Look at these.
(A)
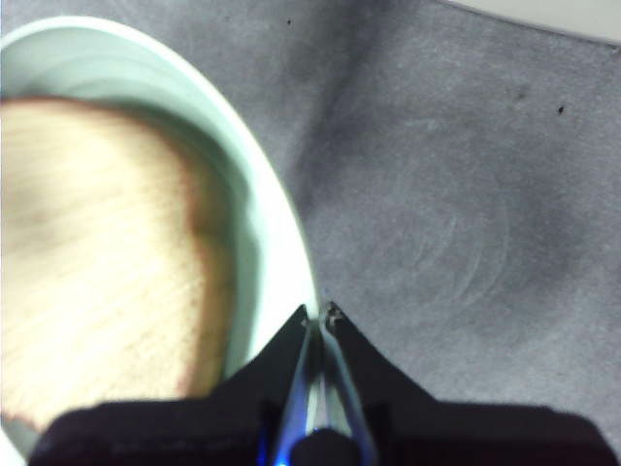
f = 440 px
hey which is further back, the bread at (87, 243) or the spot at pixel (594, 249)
the spot at pixel (594, 249)
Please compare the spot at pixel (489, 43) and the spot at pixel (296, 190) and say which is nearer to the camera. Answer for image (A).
the spot at pixel (489, 43)
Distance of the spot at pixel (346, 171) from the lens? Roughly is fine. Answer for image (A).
31 cm
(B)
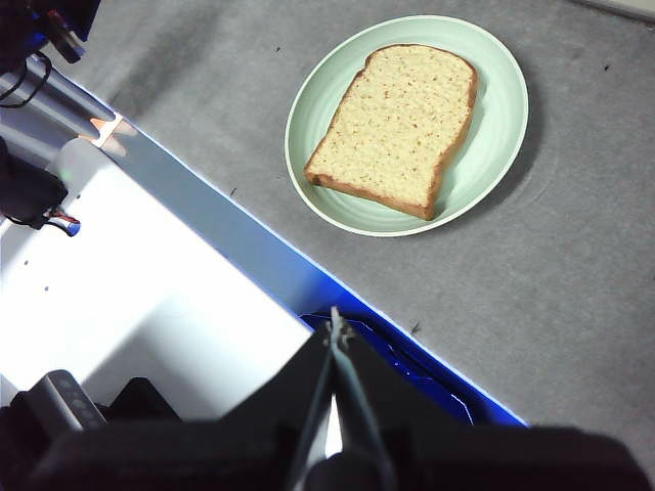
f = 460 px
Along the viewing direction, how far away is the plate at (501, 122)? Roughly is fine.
37 cm
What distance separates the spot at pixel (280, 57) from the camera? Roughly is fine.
47 cm
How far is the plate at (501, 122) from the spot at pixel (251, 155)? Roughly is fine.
23 cm
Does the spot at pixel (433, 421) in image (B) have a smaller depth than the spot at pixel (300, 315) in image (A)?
yes
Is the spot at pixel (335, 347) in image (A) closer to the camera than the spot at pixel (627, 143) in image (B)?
yes
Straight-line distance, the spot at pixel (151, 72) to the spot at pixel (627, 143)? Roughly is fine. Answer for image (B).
48 cm
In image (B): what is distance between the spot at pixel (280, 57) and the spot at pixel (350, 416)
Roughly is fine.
44 cm
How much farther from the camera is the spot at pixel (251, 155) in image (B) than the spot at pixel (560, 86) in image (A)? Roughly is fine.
18 cm
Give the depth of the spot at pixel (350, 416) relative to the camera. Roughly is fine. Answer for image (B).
10 cm
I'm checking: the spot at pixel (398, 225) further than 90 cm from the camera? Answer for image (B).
no
